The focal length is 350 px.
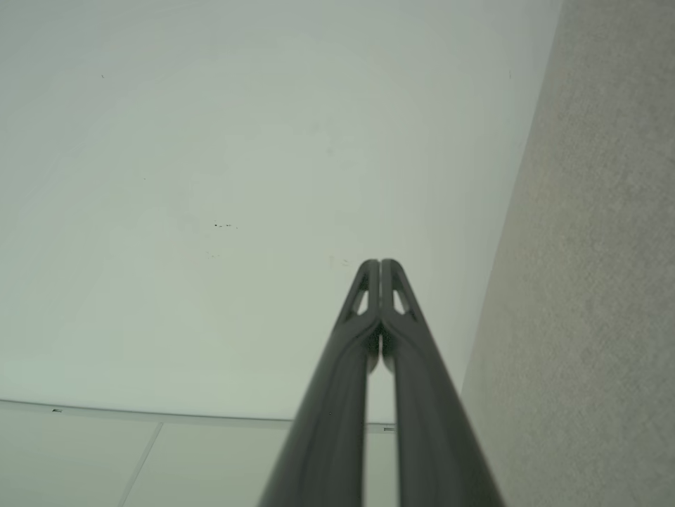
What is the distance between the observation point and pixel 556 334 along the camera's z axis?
0.780ft

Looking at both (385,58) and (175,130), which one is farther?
(175,130)

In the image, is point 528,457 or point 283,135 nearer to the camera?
point 528,457

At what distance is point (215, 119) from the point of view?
599 mm

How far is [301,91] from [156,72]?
0.231 meters

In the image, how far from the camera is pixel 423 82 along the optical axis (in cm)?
52.3

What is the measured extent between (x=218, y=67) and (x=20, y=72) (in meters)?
0.338

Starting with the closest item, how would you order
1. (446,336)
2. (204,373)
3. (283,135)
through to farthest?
(283,135)
(446,336)
(204,373)

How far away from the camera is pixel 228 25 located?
20.23 inches

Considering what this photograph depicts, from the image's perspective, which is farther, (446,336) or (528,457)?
(446,336)

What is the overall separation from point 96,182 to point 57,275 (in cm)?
31.3

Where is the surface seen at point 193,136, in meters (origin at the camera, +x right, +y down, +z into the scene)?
(-0.250, -0.204, 0.623)

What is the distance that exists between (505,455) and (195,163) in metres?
0.653

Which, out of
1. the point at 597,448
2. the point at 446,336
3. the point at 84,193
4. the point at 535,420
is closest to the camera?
the point at 597,448

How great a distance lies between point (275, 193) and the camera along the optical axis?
67.0 centimetres

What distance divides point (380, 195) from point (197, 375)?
780 millimetres

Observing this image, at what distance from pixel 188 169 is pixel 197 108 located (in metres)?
0.118

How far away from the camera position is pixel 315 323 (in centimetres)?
87.3

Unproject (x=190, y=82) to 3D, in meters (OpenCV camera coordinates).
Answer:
(-0.235, -0.275, 0.569)

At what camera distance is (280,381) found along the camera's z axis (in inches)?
40.35

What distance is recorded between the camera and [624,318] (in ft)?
0.548

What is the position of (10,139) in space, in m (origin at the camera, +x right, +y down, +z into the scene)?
(-0.596, -0.209, 0.659)

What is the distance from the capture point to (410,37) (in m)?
0.490
